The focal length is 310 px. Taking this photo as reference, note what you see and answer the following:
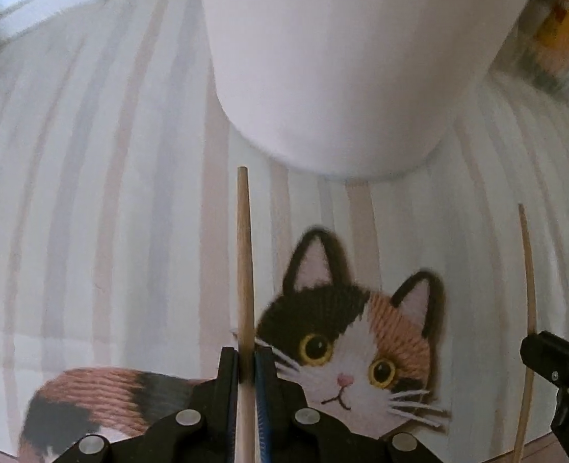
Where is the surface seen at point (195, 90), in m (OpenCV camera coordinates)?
(-0.059, -0.101, 0.198)

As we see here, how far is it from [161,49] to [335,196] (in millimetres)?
188

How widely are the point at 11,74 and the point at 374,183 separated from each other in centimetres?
37.7

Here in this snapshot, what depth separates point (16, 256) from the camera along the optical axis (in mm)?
151

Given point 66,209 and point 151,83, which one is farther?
point 151,83

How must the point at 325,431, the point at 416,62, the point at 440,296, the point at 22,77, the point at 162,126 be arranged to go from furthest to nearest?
the point at 22,77
the point at 162,126
the point at 440,296
the point at 416,62
the point at 325,431

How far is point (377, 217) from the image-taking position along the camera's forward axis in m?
0.174

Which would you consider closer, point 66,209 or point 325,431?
point 325,431

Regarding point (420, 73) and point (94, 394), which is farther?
point (94, 394)

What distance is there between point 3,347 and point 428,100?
277 mm

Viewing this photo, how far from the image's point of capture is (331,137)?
0.142 metres

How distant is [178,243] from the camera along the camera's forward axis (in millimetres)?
161

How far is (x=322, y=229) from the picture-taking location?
0.554 feet

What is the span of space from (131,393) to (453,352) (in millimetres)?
181

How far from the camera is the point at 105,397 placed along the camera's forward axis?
0.427 ft

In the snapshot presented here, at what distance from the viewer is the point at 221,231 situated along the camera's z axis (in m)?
0.165

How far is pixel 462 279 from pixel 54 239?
0.827 feet

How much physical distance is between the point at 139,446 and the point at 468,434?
0.606 ft

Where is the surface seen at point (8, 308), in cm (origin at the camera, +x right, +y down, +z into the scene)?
(-17.9, 4.4, 13.9)

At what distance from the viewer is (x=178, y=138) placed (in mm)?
183

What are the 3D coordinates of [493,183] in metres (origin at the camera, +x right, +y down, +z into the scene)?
(0.154, -0.040, 0.191)

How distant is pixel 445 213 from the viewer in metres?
0.178

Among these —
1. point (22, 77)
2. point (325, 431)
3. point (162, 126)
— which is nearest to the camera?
point (325, 431)
